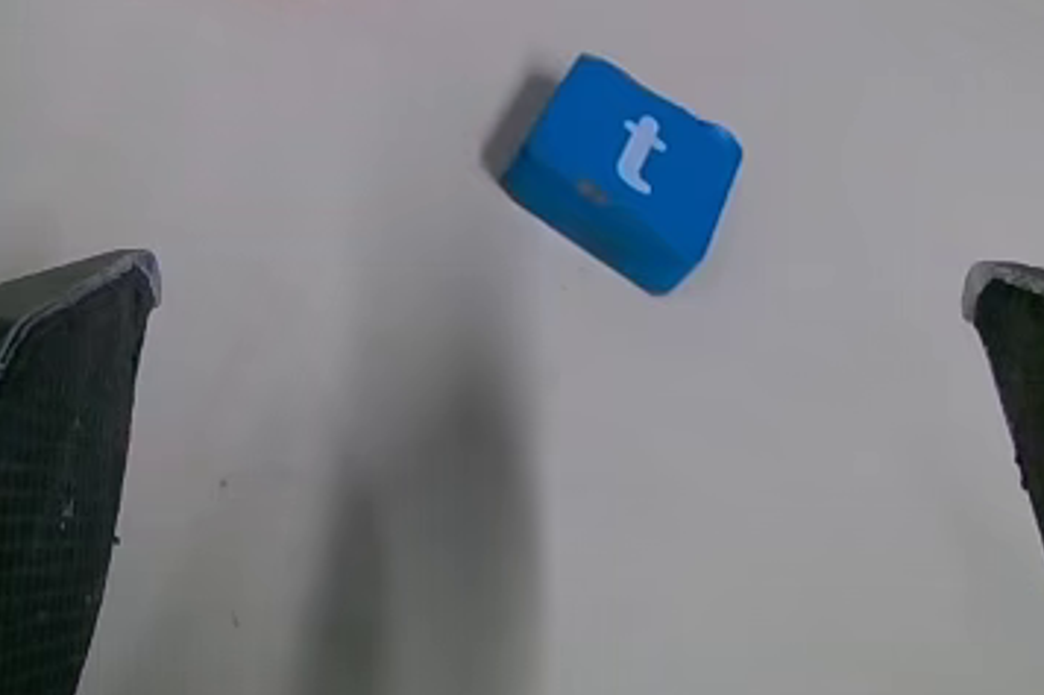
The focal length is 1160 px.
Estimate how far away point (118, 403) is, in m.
0.102
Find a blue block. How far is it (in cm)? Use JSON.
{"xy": [617, 168], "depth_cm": 17.3}
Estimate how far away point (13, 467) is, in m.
0.072
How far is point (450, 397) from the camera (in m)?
0.150
